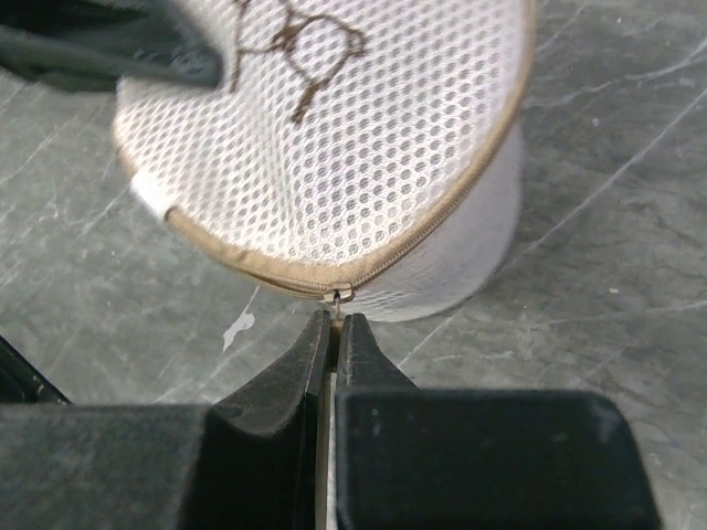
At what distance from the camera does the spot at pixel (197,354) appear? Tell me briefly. 35.4 centimetres.
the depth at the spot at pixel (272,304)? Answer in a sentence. The depth is 34.2 centimetres.
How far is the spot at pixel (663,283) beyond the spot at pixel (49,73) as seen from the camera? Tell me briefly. Just about 6.5 centimetres.
